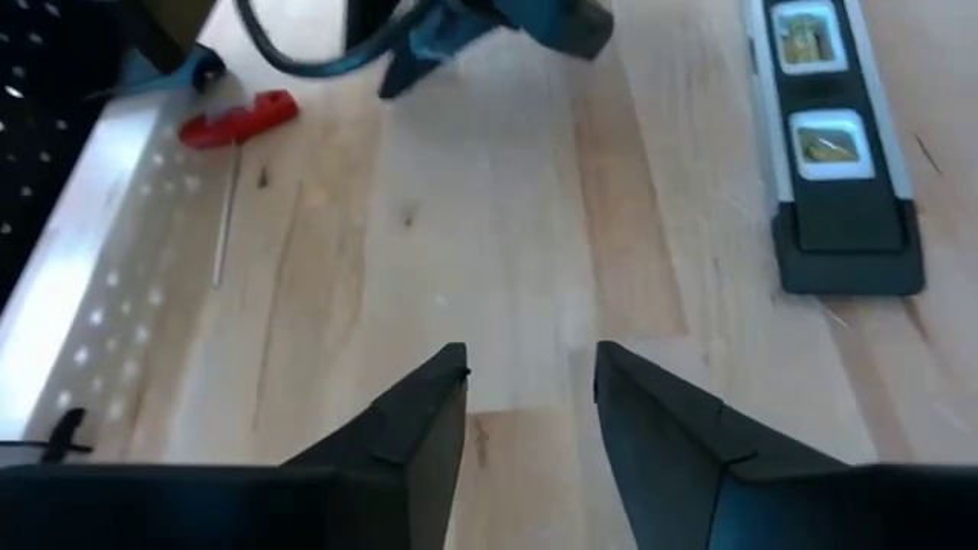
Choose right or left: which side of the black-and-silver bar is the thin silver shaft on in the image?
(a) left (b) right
a
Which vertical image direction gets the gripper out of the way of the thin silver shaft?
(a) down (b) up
a
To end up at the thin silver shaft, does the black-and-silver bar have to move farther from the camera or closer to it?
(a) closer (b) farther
b
